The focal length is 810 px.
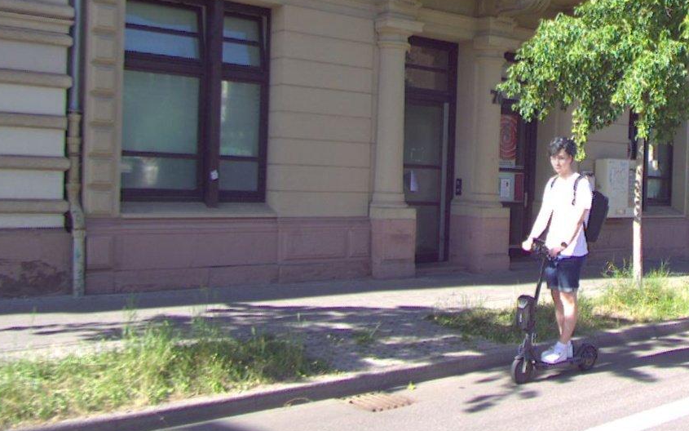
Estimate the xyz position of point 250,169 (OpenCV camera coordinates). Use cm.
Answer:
(-122, -59, 1095)

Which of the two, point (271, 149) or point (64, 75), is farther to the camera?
point (271, 149)

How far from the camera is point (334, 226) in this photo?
11065 millimetres

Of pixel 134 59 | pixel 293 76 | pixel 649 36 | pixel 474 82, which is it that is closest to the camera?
pixel 649 36

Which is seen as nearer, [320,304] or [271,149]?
[320,304]

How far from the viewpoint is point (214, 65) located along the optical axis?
1032 cm

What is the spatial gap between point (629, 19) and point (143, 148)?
19.8 ft

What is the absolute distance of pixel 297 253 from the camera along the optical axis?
10787mm

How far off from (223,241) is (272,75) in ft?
7.32

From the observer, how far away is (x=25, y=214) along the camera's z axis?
9.30 meters

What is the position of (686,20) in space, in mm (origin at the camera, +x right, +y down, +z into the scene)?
(3821, -2103, 8623)

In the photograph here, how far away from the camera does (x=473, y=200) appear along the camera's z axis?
12517 millimetres

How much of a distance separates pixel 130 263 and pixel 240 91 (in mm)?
2640

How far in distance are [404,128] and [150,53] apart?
3.51m

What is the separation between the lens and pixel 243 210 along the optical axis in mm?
10515

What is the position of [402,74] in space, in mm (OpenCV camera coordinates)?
(1023, -2378, 14158)

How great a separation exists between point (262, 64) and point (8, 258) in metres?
3.83

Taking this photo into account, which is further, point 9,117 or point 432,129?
point 432,129

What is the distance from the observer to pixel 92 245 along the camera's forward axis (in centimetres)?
946

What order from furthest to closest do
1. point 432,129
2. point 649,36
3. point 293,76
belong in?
point 432,129 > point 293,76 > point 649,36

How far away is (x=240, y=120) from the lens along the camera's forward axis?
11.0m

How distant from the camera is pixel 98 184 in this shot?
9.58m

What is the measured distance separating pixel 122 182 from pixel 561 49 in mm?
5482
